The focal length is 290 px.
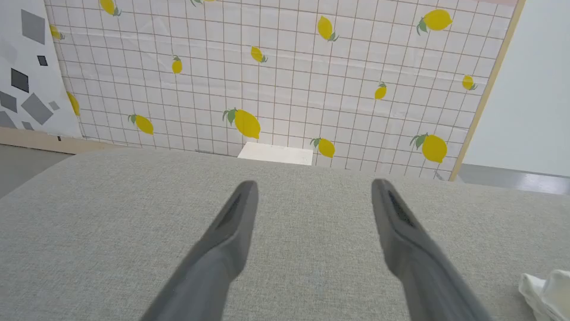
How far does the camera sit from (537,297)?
0.212 meters

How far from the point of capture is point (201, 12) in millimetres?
799

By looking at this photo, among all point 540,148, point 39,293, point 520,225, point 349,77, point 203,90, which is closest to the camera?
point 39,293

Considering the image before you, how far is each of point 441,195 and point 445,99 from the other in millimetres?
566

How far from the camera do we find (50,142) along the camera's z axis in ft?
3.587

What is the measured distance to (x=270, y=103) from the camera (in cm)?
90.0

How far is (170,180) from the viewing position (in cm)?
37.2

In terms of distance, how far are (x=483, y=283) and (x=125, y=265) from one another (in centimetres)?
31.4

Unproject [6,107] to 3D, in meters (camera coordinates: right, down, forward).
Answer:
(-0.977, -0.186, 1.040)

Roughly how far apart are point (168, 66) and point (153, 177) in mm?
616

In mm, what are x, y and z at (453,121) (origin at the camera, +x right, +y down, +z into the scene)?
(507, -118, 847)

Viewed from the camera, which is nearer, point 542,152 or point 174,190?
point 174,190

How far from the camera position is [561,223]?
33.0 centimetres

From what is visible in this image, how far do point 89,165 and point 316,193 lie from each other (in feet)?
1.026

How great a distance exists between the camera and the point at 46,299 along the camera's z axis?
22.1 cm

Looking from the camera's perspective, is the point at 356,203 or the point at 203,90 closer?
the point at 356,203

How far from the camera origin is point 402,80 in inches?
32.00

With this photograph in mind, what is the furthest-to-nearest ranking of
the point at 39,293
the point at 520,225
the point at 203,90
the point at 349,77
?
1. the point at 203,90
2. the point at 349,77
3. the point at 520,225
4. the point at 39,293

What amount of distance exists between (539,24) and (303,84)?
76.0 cm

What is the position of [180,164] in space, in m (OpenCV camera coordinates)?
(-0.146, 0.005, 0.417)

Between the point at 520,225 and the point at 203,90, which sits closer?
the point at 520,225

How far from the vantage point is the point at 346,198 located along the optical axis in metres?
0.352

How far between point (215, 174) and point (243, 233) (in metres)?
0.308
